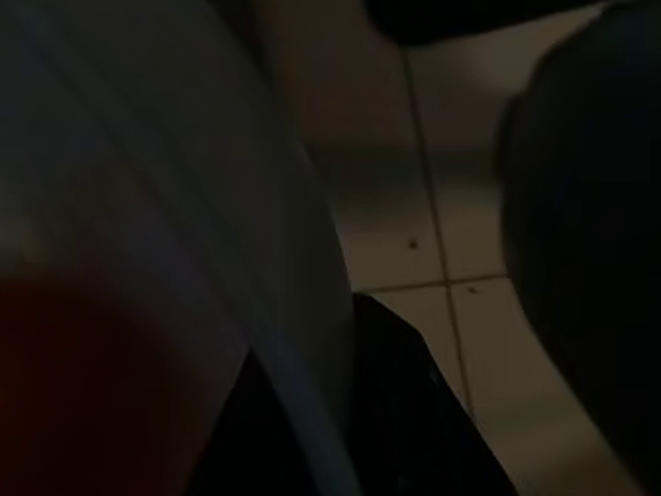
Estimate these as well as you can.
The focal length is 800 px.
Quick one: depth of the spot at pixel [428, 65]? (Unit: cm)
It's roughly 67.2 cm from the lens.
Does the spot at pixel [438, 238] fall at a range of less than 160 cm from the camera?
Yes.
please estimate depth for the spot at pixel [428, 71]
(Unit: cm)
67.4 cm, roughly.
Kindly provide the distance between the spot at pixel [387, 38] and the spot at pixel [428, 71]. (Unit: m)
Just about 0.044 m.
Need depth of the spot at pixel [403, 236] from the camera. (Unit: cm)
Somewhere near 73.1 cm.
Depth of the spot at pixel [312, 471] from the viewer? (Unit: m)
Somewhere near 0.071 m.
